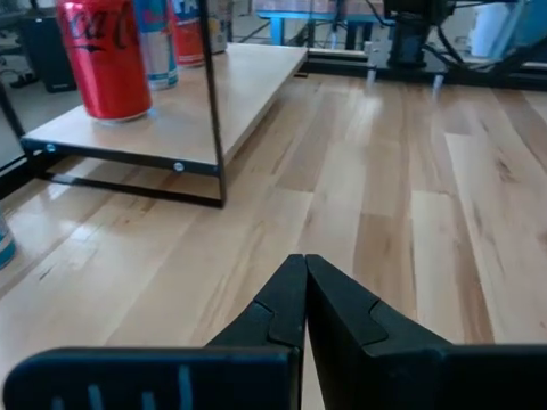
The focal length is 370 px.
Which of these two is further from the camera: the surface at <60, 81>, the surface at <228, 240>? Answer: the surface at <60, 81>
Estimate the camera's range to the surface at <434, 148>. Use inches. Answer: 16.7 inches
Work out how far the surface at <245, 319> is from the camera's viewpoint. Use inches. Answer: 2.6 inches
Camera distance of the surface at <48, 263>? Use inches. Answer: 10.6 inches
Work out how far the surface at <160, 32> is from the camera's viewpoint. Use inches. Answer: 16.3 inches
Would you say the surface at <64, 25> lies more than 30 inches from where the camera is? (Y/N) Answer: N
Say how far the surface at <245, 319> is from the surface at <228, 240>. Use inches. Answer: 9.0 inches
